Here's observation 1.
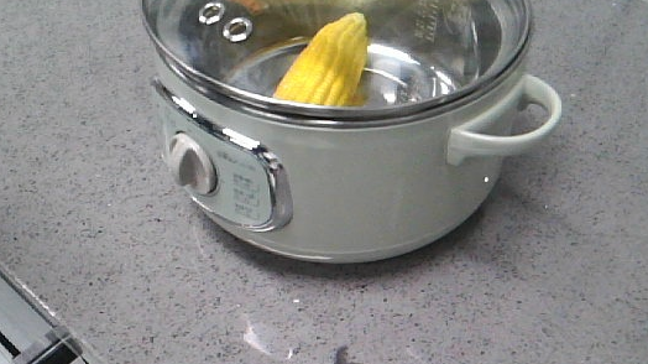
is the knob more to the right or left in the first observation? left
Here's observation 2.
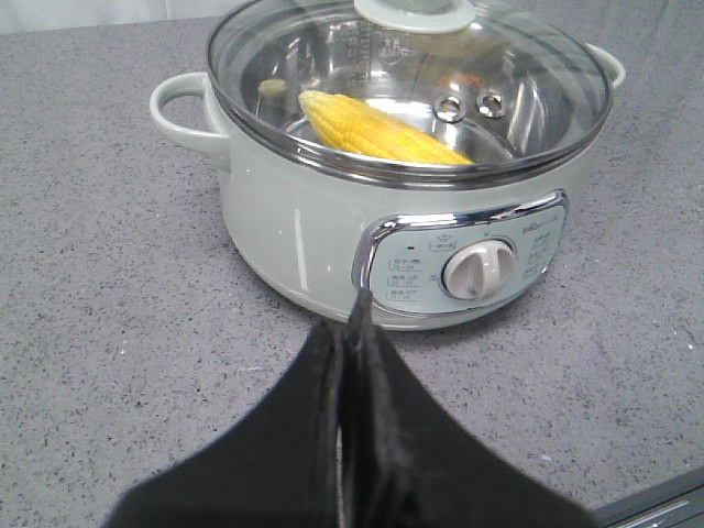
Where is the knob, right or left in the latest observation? right
